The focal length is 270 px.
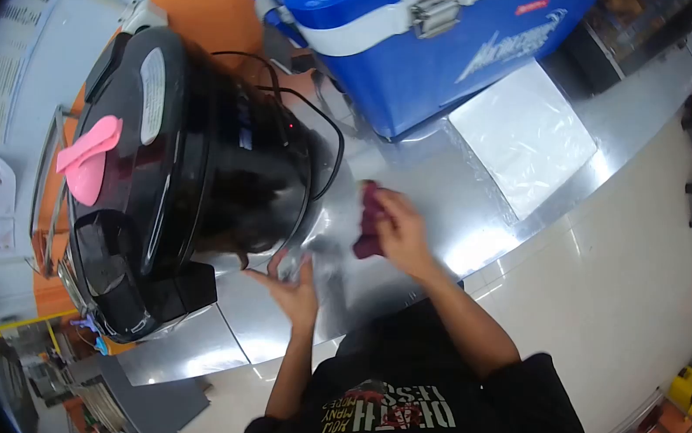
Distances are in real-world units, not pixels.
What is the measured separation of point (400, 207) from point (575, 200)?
387 millimetres

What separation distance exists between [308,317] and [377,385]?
0.574ft

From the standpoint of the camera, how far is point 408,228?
1.251ft

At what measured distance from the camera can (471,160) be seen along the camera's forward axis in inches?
17.68

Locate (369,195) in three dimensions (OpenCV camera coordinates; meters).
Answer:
(0.036, -0.032, 0.411)

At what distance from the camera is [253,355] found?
0.638m

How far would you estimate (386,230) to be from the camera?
0.387 m

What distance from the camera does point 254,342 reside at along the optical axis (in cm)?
64.5

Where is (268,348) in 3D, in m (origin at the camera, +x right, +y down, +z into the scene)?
(-0.208, 0.347, 0.629)

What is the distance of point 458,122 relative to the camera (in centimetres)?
44.7

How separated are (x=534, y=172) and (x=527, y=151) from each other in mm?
44

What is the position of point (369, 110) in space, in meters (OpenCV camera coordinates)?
(0.045, -0.213, 0.511)

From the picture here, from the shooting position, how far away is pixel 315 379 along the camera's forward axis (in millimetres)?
504

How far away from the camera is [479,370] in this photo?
326mm

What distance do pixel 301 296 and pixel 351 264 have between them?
6.88 inches

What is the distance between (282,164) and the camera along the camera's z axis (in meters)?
0.523
